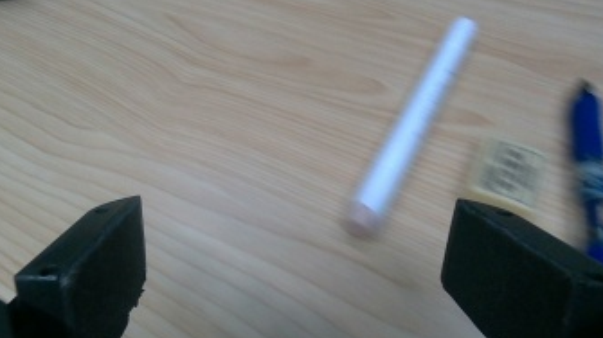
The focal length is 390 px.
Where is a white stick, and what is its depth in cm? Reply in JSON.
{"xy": [378, 189], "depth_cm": 14.7}
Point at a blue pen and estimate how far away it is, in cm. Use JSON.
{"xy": [587, 139], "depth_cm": 16.4}
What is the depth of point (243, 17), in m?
0.237
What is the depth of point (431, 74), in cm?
18.4
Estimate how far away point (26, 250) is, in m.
0.151
